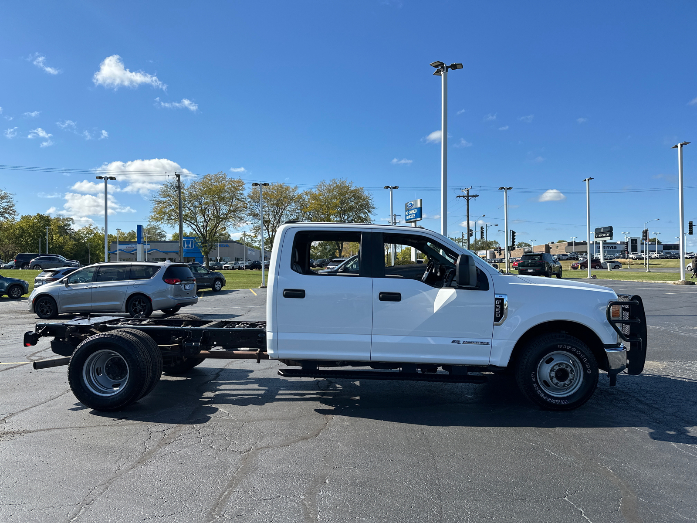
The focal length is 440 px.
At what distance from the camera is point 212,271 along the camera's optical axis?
25062 mm

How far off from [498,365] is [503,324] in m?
0.44

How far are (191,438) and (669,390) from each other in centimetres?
577

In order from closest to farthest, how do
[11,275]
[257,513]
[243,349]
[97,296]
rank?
[257,513] < [243,349] < [97,296] < [11,275]

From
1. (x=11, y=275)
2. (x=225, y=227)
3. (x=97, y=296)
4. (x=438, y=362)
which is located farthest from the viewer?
(x=225, y=227)

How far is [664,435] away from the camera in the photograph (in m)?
4.20

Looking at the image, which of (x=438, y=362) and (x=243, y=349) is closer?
(x=438, y=362)

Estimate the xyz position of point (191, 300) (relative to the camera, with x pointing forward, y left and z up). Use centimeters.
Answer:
(1373, 487, -121)

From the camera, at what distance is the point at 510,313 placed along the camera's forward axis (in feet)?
15.4

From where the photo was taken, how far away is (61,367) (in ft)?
24.2

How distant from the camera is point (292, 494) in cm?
316

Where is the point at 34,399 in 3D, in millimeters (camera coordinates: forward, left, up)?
(5445, 3861, -1691)

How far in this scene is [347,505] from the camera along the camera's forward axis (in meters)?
3.00

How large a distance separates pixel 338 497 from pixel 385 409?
6.37 feet

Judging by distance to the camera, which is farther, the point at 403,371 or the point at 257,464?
the point at 403,371

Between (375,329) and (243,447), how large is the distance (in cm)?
172

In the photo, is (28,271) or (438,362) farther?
(28,271)

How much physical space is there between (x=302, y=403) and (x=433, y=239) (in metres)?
2.45

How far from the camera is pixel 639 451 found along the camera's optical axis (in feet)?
12.6

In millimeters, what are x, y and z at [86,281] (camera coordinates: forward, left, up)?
(13164, 7792, -589)

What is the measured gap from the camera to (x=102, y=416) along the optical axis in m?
4.85

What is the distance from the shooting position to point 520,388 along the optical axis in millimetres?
4852

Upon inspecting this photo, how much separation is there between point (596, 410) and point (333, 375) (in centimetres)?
296
